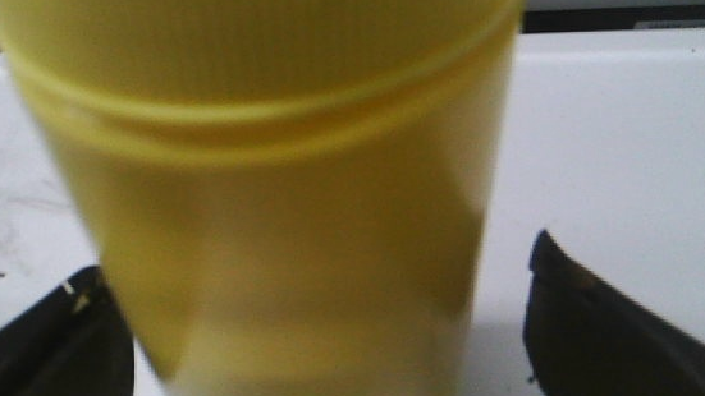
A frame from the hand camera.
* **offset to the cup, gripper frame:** 1 cm to the left, then 6 cm up, then 3 cm back
